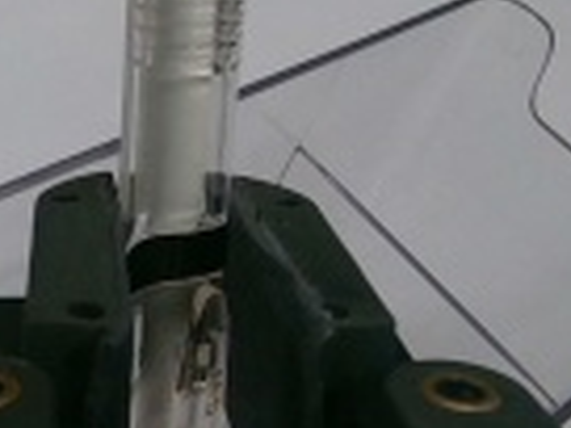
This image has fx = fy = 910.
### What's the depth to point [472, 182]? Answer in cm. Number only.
29.8

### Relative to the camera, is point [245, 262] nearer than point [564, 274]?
Yep

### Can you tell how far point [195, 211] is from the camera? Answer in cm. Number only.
10.6

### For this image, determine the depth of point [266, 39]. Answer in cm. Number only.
31.0

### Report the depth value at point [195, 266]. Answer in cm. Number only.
10.8

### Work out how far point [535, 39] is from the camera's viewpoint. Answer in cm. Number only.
36.0

